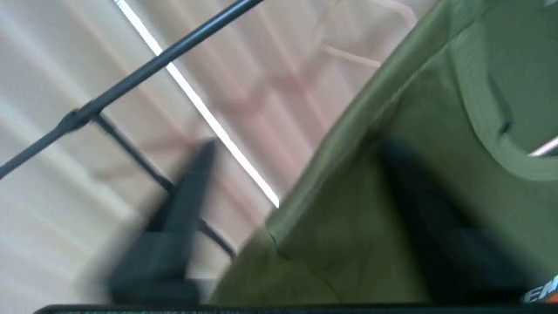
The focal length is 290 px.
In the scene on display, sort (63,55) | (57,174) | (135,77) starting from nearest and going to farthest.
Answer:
(135,77) < (63,55) < (57,174)

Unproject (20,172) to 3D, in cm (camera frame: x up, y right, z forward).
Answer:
(-4.3, -72.3, 78.6)

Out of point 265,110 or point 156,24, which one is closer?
point 156,24

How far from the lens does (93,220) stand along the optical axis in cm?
90.5

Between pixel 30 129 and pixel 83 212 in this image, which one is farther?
pixel 83 212

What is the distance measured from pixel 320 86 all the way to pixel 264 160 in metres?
0.272

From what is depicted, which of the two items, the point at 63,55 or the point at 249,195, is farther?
the point at 249,195

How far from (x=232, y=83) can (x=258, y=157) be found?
0.232 metres

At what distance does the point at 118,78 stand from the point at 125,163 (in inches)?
9.83

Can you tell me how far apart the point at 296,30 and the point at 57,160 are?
2.443 ft

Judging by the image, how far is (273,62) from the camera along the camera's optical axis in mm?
749

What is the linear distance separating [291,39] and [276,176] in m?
0.410

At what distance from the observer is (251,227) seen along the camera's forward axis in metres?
1.033

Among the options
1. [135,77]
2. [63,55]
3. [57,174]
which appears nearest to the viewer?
[135,77]

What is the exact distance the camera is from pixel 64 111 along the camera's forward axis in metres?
0.713

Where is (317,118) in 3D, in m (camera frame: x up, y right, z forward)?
(0.116, 0.117, 0.846)

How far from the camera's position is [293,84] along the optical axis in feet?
2.587

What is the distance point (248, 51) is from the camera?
28.33 inches

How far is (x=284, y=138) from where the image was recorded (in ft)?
2.828

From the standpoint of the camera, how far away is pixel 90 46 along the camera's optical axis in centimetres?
66.9

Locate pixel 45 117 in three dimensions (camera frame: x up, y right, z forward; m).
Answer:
(0.100, -0.587, 0.709)

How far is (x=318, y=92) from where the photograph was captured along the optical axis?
808mm

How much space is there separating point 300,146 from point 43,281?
1028 mm
